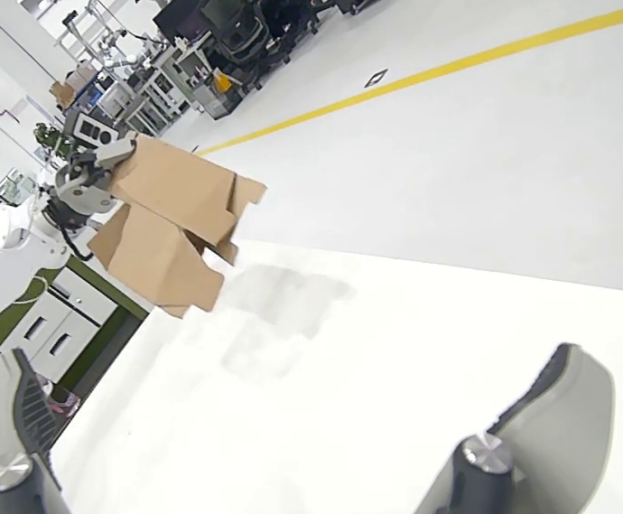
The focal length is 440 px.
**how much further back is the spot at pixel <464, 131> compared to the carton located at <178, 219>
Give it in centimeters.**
about 130.4 centimeters

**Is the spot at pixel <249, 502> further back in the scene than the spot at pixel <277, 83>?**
nope

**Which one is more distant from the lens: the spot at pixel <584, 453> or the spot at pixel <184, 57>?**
the spot at pixel <184, 57>

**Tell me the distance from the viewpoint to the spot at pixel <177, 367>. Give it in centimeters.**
about 58.5 centimeters

